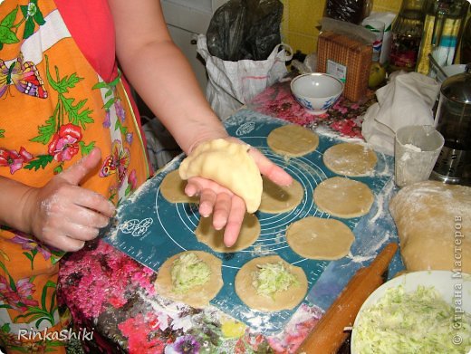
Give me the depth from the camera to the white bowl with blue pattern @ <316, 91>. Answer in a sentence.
The camera depth at the white bowl with blue pattern @ <316, 91> is 1461 mm.
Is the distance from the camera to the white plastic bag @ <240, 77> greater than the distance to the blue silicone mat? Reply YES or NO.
YES
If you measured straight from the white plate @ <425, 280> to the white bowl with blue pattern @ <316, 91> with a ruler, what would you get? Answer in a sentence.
The distance of the white plate @ <425, 280> from the white bowl with blue pattern @ <316, 91> is about 588 mm.
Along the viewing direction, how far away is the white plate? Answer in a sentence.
In this image, the depth of the white plate is roughly 995 mm.
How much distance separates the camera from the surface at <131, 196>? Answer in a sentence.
The camera sees the surface at <131, 196> at a depth of 1252 mm.
